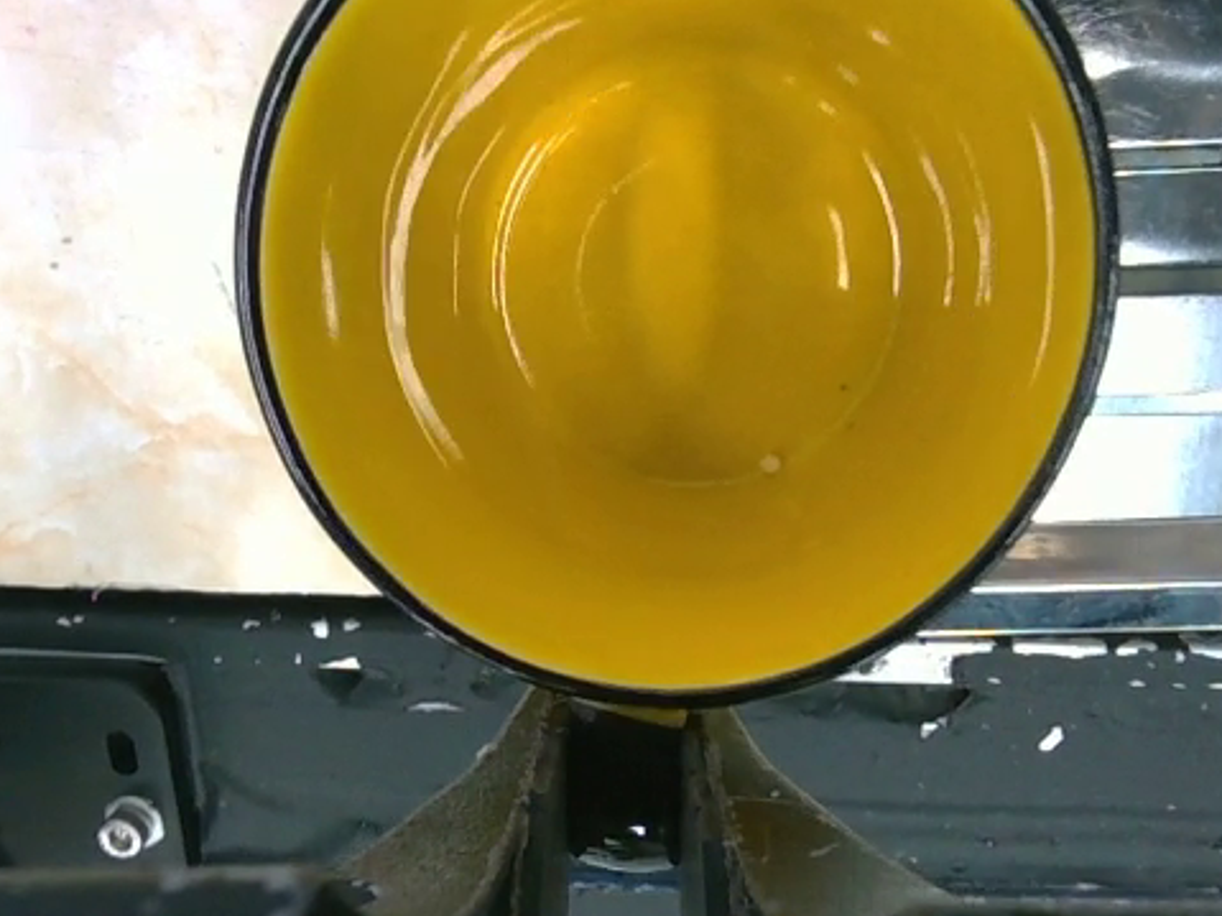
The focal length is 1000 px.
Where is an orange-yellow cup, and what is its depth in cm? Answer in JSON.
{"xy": [672, 307], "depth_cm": 15.5}
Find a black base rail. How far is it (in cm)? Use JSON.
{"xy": [1220, 766], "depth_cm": 21.2}
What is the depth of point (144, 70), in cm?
17.5
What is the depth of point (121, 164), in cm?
18.1
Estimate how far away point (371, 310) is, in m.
0.118
